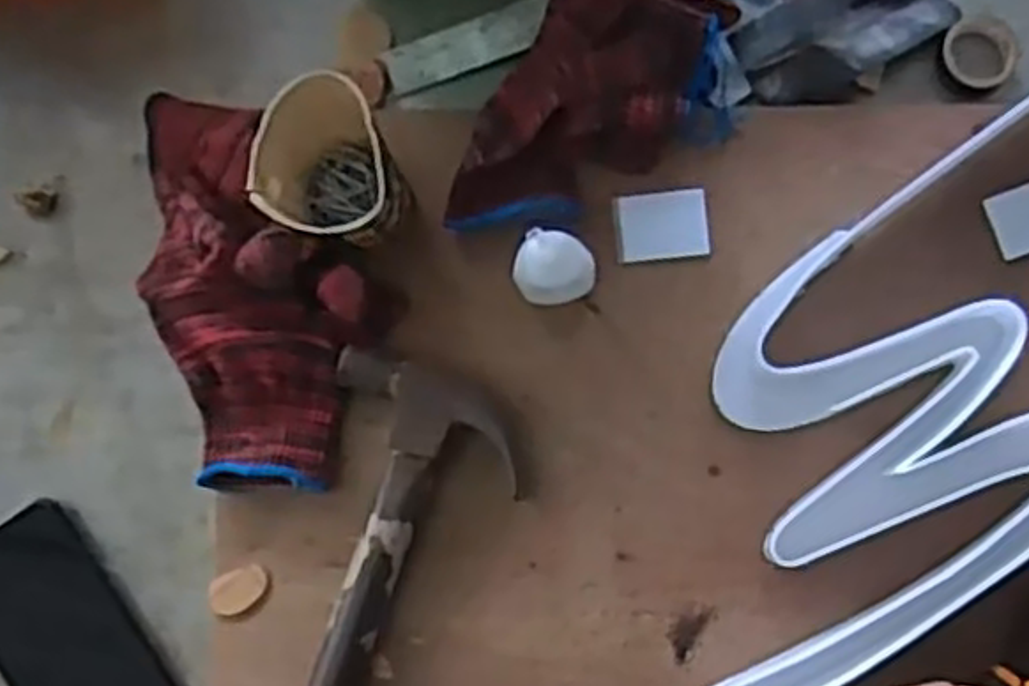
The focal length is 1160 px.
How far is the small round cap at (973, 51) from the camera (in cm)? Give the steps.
Opposite edges: (978, 15), (978, 99)
True span ≈ 5.0 cm
Span in pixels = 99 − 15 = 84 px
Distance = focal length × true span ÷ span in pixels = 1160 × 5.0 ÷ 84 = 69.0 cm
